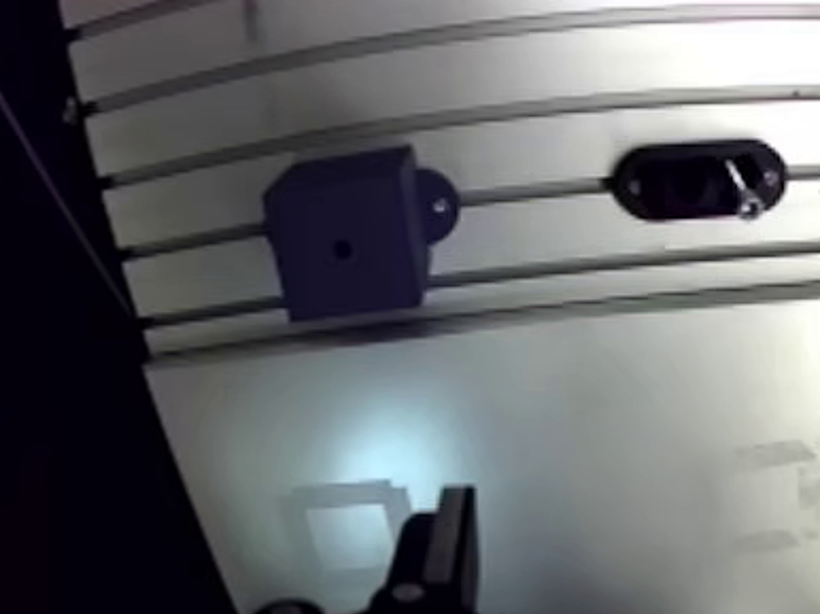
Would you mind estimating how wide the black holder at pixel (699, 179) is?
1. 2.9 cm 2. 4.6 cm
2
Could you estimate how far the black holder at pixel (699, 179) is from the camera?
1. 69.8 cm 2. 45.5 cm 3. 107.0 cm
2
